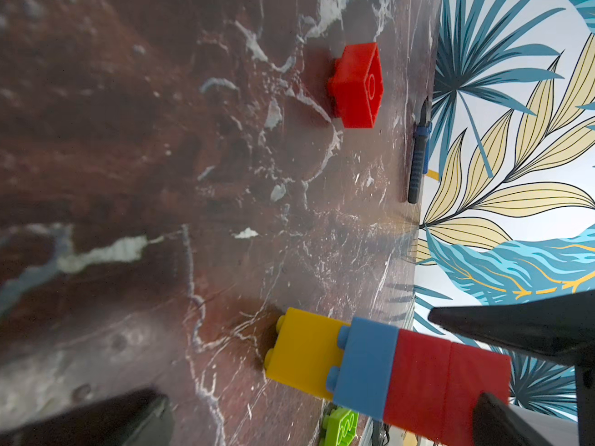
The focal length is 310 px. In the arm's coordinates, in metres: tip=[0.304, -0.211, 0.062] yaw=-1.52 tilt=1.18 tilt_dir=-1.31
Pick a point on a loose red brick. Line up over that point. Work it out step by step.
Loose red brick: at (356, 86)
Where the gripper would land: (206, 365)
Offset right in the image ~ 0.103 m
Offset up in the image ~ 0.102 m
Image right, in the arm's axes = (cos(yaw), sin(yaw)) = (cos(-1.52), sin(-1.52)) = (0.051, -0.999)
Image up, in the arm's axes = (-sin(yaw), cos(yaw)) = (0.999, 0.051)
Move = offset right * image right + offset up * image up = 0.103 * (0.051, -0.999) + 0.102 * (0.999, 0.051) = (0.107, -0.098) m
Target = tip + move = (0.304, -0.211) + (0.107, -0.098) = (0.411, -0.309) m
Distance to move = sqrt(0.107**2 + (-0.098)**2) = 0.145 m
Lined up already (within 0.02 m)? 0.145 >= 0.02, so no
